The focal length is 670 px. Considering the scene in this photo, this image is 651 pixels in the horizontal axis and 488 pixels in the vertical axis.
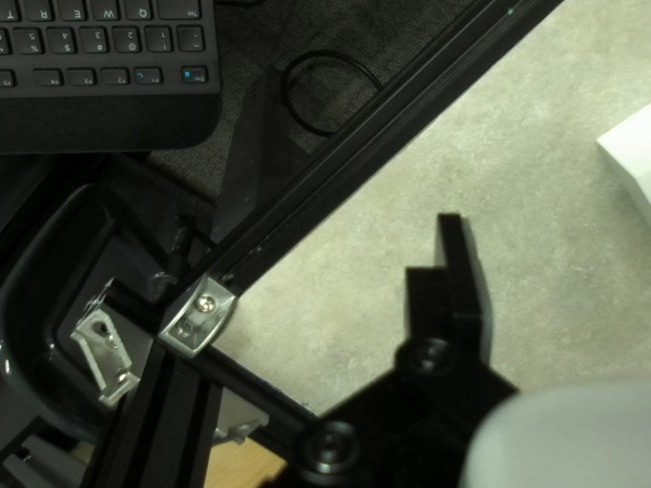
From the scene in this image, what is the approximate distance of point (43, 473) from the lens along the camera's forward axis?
382 mm

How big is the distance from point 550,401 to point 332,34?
3.909ft

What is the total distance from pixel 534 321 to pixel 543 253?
39 mm

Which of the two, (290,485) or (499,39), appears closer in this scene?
(290,485)

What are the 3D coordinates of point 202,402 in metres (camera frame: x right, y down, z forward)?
(-0.055, 0.072, 0.312)

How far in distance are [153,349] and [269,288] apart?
0.061 meters

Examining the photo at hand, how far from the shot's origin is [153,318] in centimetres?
32.6

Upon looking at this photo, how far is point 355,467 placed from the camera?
0.096 meters

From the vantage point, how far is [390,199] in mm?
289

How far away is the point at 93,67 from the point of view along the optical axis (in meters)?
0.432

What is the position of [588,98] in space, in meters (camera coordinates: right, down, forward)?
(0.109, -0.060, 0.268)

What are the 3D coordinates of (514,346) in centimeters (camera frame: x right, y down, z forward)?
(9.5, 5.2, 33.3)

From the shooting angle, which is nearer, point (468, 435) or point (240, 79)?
point (468, 435)

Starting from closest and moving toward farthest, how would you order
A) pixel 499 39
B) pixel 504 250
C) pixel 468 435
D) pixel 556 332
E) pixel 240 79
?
pixel 468 435 → pixel 499 39 → pixel 504 250 → pixel 556 332 → pixel 240 79

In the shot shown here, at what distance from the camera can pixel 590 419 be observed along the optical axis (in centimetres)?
7.5

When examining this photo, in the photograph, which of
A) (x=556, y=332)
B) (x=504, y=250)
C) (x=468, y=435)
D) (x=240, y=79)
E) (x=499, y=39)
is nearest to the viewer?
(x=468, y=435)

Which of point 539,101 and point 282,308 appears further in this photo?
point 282,308

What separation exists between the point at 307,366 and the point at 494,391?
24.3cm

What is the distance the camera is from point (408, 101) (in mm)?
274

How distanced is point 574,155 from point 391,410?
0.211 metres

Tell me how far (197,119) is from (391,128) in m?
0.215

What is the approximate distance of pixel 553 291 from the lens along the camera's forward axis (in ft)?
1.040

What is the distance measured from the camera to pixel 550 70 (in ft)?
0.858
